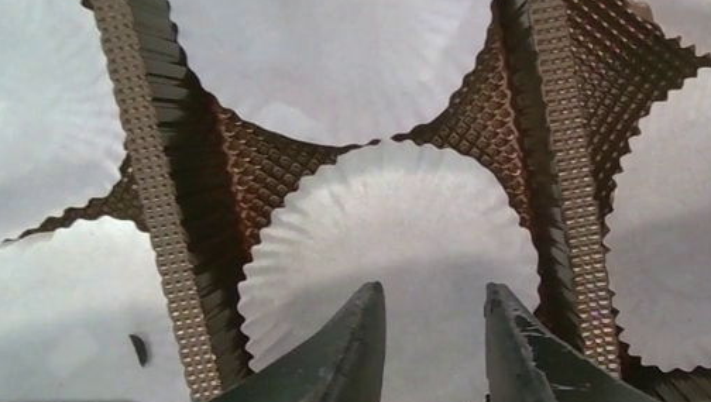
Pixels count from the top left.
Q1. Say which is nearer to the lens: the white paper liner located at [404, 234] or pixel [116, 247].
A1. the white paper liner located at [404, 234]

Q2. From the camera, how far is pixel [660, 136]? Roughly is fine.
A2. around 17 cm

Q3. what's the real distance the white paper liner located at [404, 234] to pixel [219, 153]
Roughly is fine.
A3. around 6 cm

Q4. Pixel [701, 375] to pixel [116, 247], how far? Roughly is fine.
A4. around 19 cm

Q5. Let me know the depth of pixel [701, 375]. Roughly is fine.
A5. around 17 cm

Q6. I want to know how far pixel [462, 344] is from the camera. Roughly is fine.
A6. around 18 cm

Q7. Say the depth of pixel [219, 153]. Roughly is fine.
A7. around 19 cm

